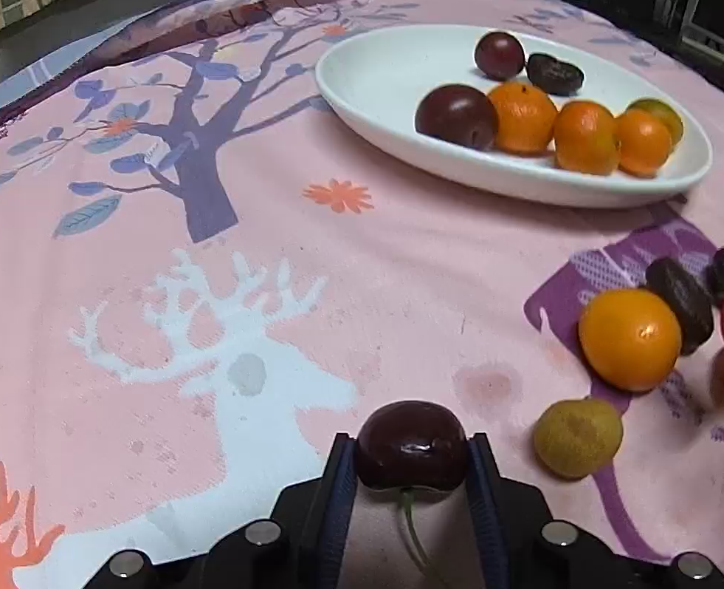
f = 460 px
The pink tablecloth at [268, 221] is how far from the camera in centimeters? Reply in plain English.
It's roughly 20.0 cm from the lens.
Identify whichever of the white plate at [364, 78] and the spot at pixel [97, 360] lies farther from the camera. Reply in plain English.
That would be the white plate at [364, 78].
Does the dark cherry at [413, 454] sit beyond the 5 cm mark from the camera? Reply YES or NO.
YES
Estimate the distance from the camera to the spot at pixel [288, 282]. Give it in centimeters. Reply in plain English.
Looks like 17.6 cm.
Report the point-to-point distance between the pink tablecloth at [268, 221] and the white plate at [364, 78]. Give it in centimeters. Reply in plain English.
I get 15.1 cm.
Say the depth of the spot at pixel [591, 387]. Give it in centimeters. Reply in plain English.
14.1 cm, roughly.
